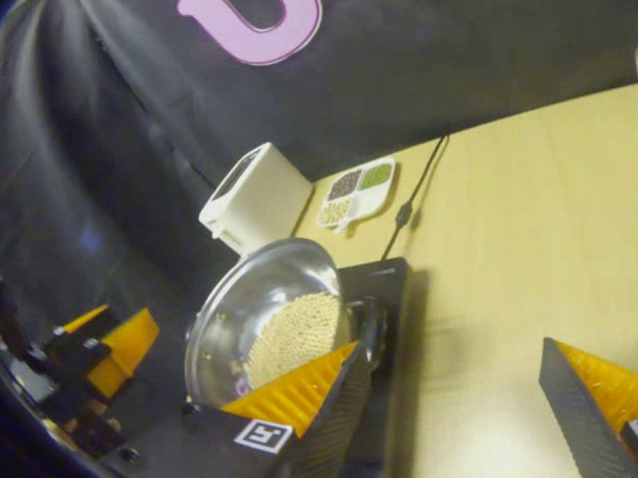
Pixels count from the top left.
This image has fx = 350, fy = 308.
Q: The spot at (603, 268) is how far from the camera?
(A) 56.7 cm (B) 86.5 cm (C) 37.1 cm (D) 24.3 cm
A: D
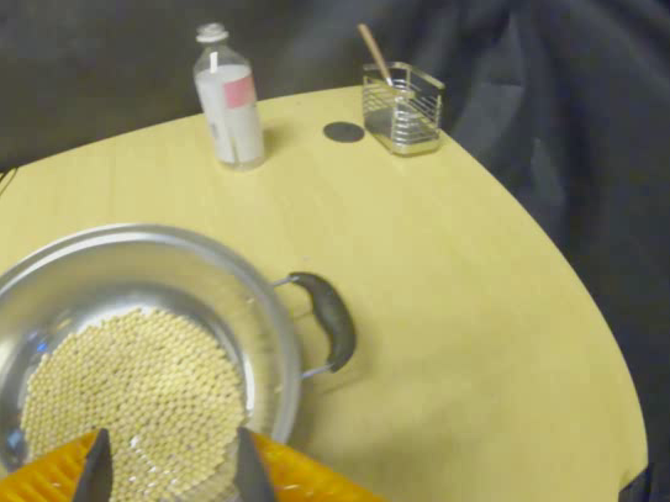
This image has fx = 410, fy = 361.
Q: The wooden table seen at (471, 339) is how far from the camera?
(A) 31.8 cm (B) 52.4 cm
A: A
